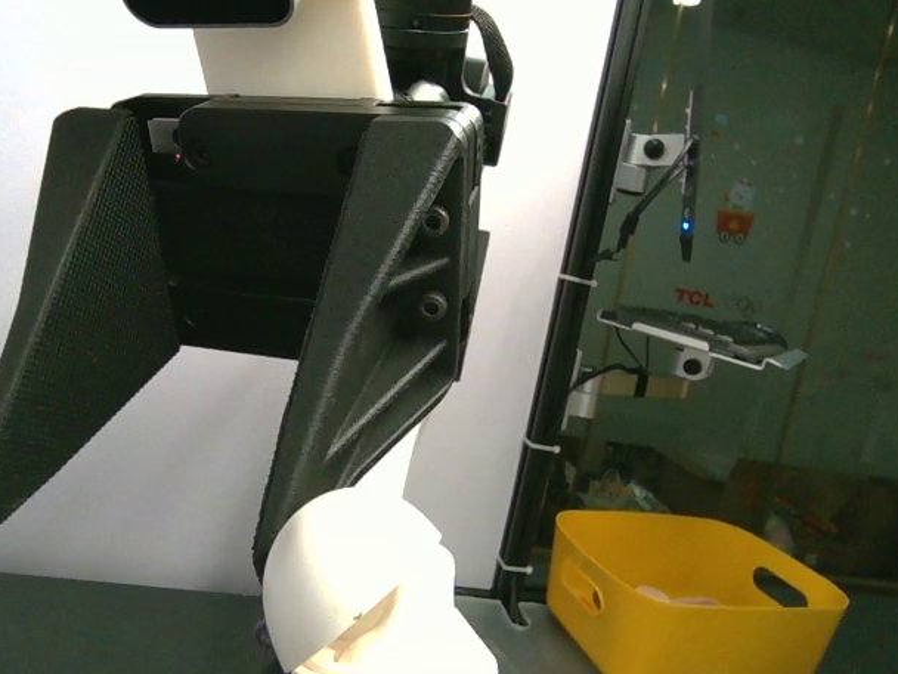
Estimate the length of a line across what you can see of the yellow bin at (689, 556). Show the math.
Actual size ≈ 33.8 cm
Edges: (547, 592), (841, 592)
Size in the image = 841 − 547 = 294 px
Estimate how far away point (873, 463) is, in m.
3.048
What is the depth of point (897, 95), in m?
2.747
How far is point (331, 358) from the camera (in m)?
0.121
